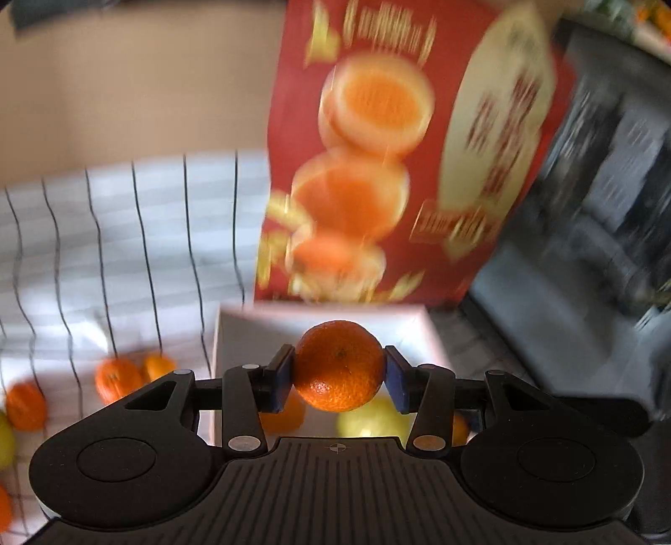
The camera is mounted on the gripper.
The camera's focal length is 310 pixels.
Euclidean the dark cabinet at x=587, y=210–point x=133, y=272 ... 0.495 m
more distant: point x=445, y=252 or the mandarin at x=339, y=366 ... point x=445, y=252
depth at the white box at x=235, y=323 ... 0.266 m
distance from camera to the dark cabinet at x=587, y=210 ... 0.279 m
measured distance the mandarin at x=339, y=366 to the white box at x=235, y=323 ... 0.169 m
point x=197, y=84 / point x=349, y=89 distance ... 0.127 m
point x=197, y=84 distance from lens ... 0.202 m
